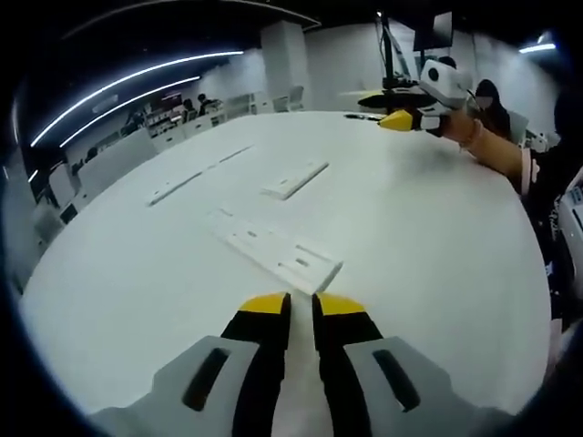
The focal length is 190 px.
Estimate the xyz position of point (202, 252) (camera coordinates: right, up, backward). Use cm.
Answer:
(-9.8, -3.9, -17.3)

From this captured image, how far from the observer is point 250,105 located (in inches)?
119.24

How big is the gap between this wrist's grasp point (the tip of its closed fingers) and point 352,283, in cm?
4.1

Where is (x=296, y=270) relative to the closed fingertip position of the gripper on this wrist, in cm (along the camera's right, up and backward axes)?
(0.0, 0.6, -1.9)

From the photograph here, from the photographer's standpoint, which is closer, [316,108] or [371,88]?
[371,88]

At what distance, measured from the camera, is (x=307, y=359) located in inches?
3.50

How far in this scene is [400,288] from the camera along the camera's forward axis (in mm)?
118

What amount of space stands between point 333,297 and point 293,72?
4914 mm

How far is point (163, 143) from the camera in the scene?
2.04 metres

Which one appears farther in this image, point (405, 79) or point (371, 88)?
point (371, 88)

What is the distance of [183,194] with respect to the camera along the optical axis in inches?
11.53

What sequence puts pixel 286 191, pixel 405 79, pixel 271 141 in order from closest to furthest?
pixel 286 191 → pixel 271 141 → pixel 405 79

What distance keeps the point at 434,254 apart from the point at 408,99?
10.52 inches

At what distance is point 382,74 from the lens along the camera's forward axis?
299.7cm

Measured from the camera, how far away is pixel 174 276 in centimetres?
14.9

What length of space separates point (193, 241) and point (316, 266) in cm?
13.8

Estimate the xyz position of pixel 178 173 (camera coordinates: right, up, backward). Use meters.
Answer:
(-0.303, 0.099, -0.401)

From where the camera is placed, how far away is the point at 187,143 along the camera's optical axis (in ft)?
2.52

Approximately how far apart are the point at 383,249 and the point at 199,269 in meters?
0.17

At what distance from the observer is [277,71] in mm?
3734

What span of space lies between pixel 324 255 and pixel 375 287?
0.163 ft

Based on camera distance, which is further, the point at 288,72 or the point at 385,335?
the point at 288,72

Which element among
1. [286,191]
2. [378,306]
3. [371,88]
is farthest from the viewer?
[371,88]

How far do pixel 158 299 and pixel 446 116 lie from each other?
0.47 meters

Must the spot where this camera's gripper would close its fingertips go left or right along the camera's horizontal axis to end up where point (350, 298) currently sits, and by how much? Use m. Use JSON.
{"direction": "right", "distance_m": 0.037}

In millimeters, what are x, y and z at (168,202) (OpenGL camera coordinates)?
(-229, 19, -279)

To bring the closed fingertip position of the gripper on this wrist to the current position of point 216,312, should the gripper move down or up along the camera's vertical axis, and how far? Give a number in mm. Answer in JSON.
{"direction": "down", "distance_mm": 23}
